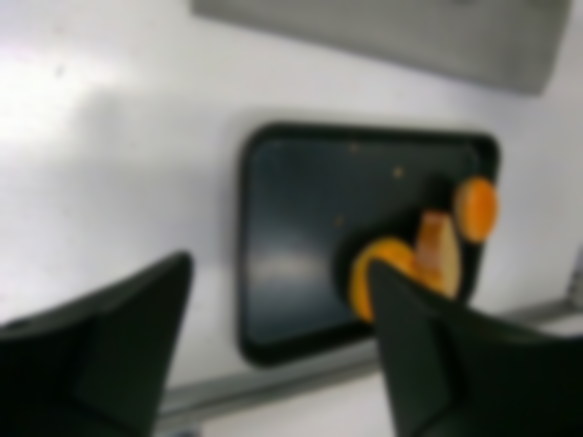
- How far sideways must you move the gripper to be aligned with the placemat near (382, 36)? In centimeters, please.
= right 9.0
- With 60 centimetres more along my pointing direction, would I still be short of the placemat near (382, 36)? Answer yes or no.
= no
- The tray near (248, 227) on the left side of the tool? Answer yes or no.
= yes
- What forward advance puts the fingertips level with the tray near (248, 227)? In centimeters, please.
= 11.7
